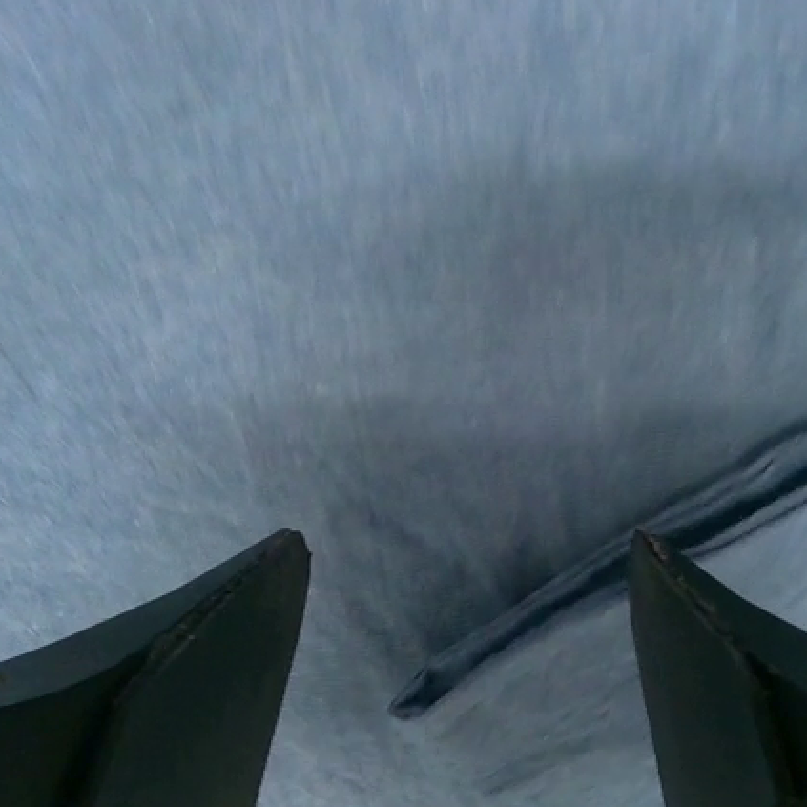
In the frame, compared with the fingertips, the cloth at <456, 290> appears higher.
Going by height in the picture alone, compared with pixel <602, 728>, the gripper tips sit higher.
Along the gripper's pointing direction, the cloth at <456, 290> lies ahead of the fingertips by 40 millimeters.
